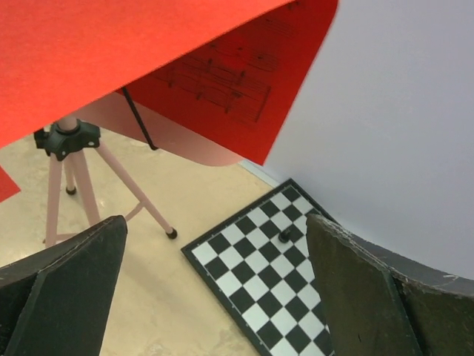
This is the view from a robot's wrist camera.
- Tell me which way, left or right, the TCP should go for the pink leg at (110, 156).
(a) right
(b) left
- (b) left
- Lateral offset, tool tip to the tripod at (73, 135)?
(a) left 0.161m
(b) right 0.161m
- (a) left 0.161m
